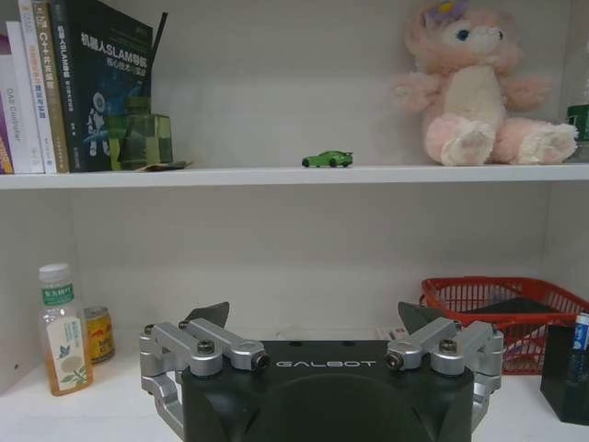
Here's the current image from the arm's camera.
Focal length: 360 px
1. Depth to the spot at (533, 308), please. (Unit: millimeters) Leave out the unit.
665
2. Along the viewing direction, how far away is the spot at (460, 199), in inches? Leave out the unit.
27.7
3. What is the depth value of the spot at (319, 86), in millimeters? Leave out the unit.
673
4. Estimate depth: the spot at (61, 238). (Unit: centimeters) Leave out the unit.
71.0
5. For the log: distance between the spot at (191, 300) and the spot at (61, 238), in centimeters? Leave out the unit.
28.2
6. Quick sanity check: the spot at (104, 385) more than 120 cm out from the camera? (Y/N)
N
